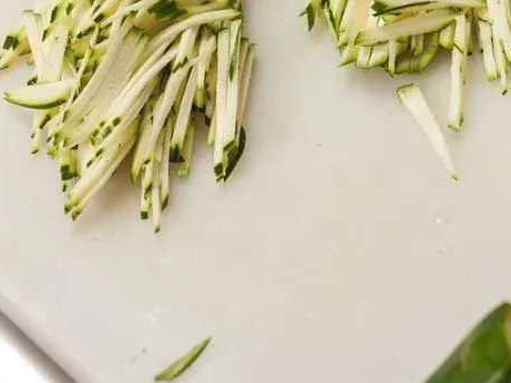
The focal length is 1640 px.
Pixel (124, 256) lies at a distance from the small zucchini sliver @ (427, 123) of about 16.9 cm.
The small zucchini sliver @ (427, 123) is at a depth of 85.3 cm.
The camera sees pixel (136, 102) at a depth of 85.0 cm.
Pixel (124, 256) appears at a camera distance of 81.3 cm.
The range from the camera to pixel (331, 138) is 85.6 cm.
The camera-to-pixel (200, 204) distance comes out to 83.3 cm.
